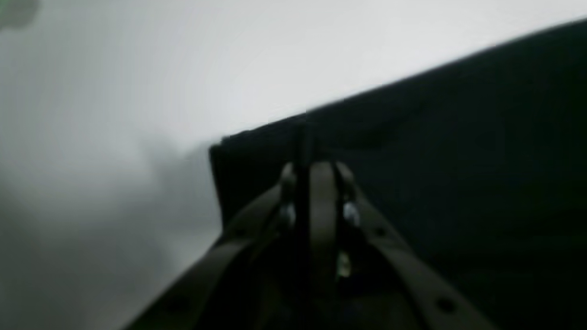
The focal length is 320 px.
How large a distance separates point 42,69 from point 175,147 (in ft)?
0.418

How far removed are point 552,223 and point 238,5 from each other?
22.6 centimetres

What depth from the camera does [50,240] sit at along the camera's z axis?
0.248 m

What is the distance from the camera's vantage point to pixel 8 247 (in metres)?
0.256

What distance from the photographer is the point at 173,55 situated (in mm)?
231

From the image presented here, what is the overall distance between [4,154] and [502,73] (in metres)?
0.348

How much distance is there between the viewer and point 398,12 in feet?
0.638

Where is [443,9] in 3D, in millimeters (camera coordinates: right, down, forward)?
(88, -90, 188)

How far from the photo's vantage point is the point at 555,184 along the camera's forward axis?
15.7 cm

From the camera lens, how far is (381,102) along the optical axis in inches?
7.04

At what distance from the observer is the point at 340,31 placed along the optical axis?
0.202 meters

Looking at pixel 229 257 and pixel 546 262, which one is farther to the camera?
pixel 546 262

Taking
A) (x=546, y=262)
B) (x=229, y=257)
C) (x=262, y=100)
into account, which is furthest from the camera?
(x=262, y=100)

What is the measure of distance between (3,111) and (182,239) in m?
0.179

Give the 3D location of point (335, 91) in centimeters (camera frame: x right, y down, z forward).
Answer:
(2.6, -4.4, 19.7)

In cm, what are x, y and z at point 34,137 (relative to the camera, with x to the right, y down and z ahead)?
(-19.5, -2.0, 25.5)

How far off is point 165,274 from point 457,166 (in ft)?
0.656

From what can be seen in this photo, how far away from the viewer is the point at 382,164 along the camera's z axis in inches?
6.84

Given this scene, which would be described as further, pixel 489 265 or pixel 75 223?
pixel 75 223

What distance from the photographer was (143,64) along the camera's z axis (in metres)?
0.236

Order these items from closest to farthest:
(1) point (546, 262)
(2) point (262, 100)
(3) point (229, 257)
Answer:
(3) point (229, 257), (1) point (546, 262), (2) point (262, 100)

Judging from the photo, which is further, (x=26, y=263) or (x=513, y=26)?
(x=26, y=263)

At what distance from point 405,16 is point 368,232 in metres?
0.160
